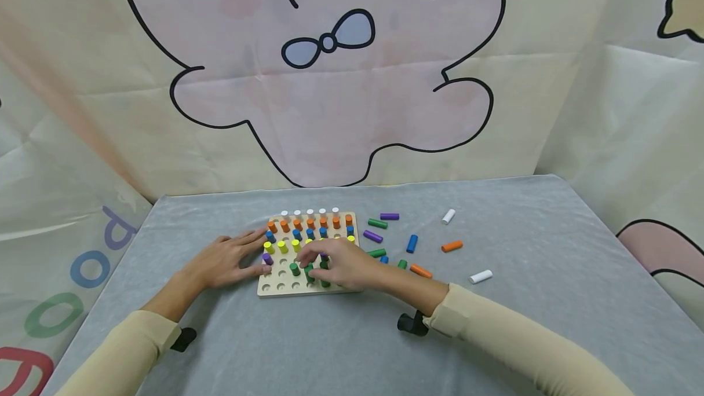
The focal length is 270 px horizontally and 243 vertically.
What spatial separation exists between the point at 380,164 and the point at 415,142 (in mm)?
93

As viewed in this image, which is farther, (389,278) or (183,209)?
(183,209)

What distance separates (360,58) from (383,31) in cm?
5.4

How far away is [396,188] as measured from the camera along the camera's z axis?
663 millimetres

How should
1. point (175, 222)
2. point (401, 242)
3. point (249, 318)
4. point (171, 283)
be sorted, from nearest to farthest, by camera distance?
1. point (171, 283)
2. point (249, 318)
3. point (401, 242)
4. point (175, 222)

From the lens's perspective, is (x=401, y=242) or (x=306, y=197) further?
(x=306, y=197)

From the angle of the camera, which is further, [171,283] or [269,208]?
[269,208]

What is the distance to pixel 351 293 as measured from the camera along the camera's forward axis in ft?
1.551

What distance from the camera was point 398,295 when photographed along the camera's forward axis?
0.366m

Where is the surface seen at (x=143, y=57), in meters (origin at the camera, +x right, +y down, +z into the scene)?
(-0.351, -0.261, 0.438)

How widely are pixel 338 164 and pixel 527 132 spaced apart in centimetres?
41.6

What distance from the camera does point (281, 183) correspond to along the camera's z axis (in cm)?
65.3

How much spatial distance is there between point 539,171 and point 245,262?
73.0 centimetres

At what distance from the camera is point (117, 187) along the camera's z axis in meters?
0.552

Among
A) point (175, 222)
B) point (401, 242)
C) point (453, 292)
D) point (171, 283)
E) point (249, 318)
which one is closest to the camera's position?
point (453, 292)

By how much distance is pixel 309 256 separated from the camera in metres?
0.424

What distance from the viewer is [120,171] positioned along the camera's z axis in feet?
1.983

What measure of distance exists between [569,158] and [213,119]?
80.0cm

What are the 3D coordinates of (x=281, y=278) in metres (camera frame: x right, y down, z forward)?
(-0.129, 0.164, 0.489)

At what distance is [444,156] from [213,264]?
1.768 feet

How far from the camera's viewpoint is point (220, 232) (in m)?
0.577

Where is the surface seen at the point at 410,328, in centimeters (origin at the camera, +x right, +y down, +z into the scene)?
(8.2, 20.5, 38.7)

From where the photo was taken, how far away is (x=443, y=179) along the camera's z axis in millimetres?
678
